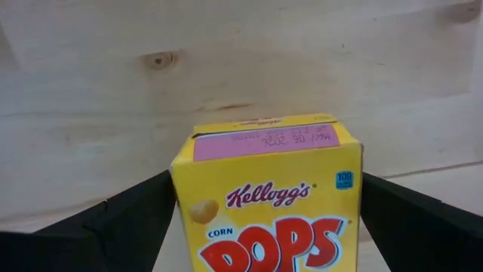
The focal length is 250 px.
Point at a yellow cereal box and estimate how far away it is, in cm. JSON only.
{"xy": [267, 177], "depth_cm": 9.5}
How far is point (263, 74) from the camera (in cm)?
12.3
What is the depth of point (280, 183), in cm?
9.6
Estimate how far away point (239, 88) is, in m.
0.124
